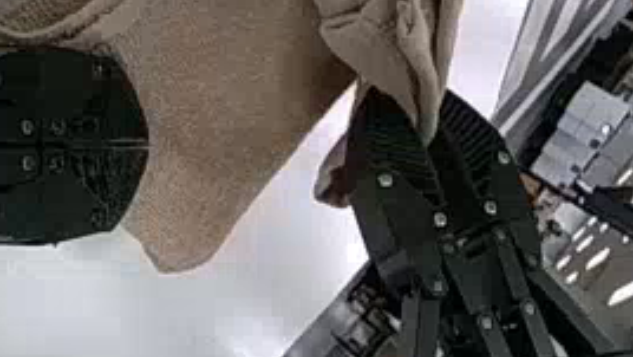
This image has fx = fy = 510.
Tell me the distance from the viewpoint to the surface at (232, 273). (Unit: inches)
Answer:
17
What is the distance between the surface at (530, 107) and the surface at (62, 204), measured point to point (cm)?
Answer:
744
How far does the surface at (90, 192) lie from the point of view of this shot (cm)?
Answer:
16
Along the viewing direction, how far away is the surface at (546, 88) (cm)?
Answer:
693
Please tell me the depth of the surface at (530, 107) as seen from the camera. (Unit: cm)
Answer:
690
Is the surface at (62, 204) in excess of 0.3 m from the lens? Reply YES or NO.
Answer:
NO
